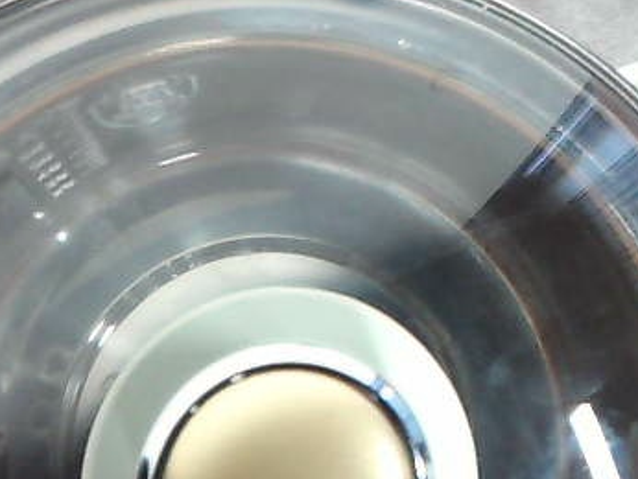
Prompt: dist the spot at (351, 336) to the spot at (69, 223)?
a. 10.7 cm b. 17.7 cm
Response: a

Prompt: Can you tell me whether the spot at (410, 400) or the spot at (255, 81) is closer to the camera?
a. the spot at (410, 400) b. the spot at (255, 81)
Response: a

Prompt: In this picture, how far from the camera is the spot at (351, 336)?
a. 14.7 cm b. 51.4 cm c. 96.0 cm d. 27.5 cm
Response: a

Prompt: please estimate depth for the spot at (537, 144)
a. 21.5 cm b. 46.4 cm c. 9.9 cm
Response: a

